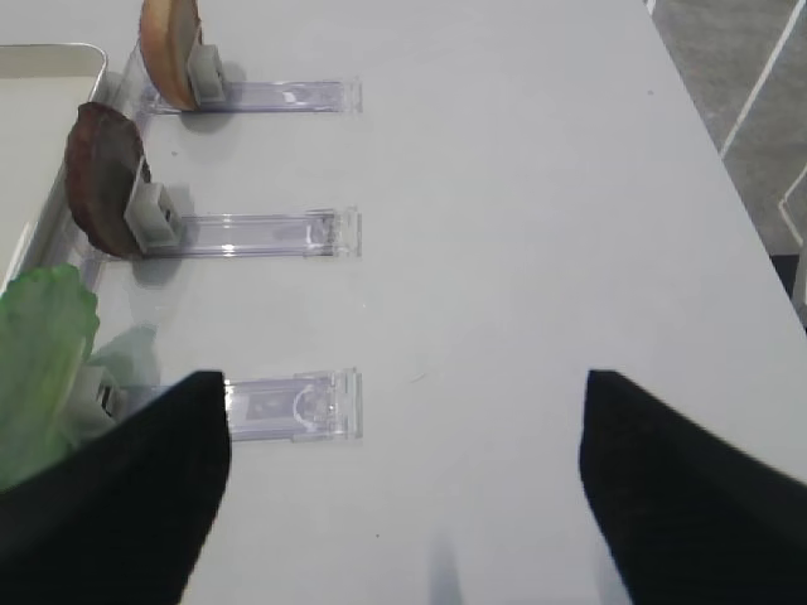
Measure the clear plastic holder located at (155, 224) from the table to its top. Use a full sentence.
As it sits, the clear plastic holder located at (155, 224) is 0.043 m tall.
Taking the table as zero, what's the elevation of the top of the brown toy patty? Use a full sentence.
Measured up from the table, the highest point of the brown toy patty is at 0.094 m.
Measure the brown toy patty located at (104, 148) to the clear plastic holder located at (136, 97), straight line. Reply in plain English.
Straight-line distance, the brown toy patty located at (104, 148) to the clear plastic holder located at (136, 97): 0.178 m.
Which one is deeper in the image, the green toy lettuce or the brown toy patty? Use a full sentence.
As for the brown toy patty and the green toy lettuce, the farther away is the brown toy patty.
